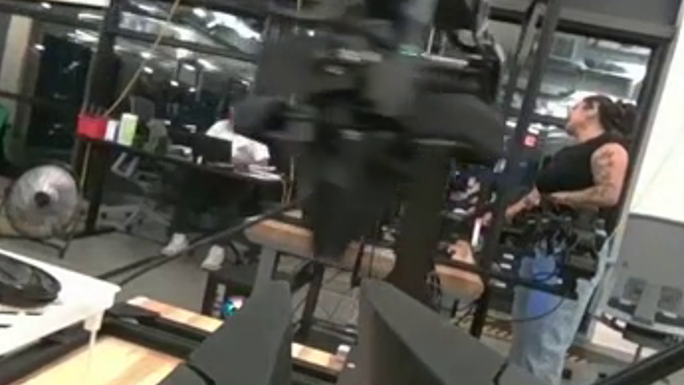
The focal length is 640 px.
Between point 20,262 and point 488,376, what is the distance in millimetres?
445

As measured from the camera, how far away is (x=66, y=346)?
70.5 centimetres

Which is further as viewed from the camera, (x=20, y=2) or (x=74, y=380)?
(x=20, y=2)

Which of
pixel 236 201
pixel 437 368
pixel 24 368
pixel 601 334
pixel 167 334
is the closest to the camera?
pixel 437 368

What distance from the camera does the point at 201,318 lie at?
91.1cm

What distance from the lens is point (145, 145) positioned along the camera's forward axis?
4264 mm

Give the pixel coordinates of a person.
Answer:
(579, 167)

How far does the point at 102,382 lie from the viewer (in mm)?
659

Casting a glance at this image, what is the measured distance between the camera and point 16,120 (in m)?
4.629

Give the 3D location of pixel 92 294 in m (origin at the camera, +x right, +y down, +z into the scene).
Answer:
(-0.190, 0.078, 0.469)

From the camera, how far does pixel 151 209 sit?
14.414ft

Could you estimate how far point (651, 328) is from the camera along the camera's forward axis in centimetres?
345.7

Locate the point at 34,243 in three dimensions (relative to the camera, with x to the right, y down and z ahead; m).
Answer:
(-1.903, 0.313, 3.780)

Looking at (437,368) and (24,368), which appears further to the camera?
(24,368)

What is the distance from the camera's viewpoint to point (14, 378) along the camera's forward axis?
2.002 ft

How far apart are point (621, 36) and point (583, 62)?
255mm

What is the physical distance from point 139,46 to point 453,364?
4898 mm

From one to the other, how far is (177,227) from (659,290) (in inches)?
113.74
